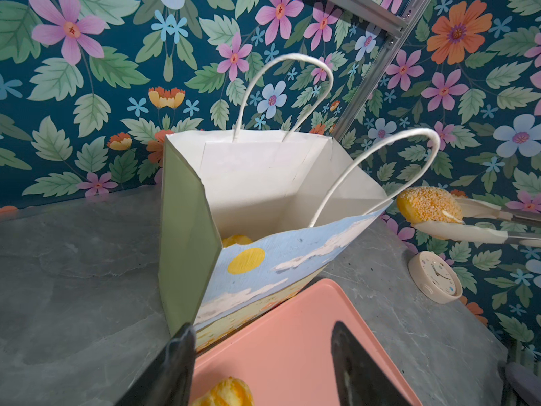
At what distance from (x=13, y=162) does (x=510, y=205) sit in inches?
38.91

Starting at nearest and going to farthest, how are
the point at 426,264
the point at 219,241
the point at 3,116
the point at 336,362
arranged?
the point at 336,362, the point at 219,241, the point at 3,116, the point at 426,264

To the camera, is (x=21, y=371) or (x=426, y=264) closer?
(x=21, y=371)

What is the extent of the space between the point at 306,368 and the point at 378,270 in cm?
31.6

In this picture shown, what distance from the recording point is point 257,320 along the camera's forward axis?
370 mm

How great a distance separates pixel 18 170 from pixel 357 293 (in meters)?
0.64

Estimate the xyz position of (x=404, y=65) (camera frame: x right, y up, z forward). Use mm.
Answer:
(378, 362, 652)

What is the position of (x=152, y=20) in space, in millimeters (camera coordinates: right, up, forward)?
(-165, 238, 314)

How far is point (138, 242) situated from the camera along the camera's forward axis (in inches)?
15.39

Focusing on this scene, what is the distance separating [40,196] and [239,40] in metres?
0.43

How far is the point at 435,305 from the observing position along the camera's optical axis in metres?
0.57

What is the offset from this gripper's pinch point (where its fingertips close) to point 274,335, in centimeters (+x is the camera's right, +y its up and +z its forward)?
(0.9, -15.5, 28.2)

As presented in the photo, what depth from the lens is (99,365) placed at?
27.6cm

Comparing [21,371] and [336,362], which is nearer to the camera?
[336,362]

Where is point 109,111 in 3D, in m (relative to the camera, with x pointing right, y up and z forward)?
(-0.258, 0.137, 0.357)

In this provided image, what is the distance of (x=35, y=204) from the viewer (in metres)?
0.38

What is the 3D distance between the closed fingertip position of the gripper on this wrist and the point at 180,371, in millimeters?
33

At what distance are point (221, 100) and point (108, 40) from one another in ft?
0.68

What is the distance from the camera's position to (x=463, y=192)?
0.62 m

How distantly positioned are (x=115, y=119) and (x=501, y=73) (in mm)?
801

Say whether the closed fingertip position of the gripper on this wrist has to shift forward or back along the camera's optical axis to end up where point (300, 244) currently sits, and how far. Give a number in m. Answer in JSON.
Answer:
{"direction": "forward", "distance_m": 0.098}

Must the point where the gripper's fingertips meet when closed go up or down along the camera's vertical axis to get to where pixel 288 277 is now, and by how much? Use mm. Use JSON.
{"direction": "down", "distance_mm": 27}

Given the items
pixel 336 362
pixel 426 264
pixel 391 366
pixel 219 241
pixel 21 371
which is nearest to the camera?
pixel 336 362

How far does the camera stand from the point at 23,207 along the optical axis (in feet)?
1.21

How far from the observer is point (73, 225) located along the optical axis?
0.37m

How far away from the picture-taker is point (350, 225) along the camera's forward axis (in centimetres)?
22.0

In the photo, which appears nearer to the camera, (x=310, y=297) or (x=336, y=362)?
(x=336, y=362)
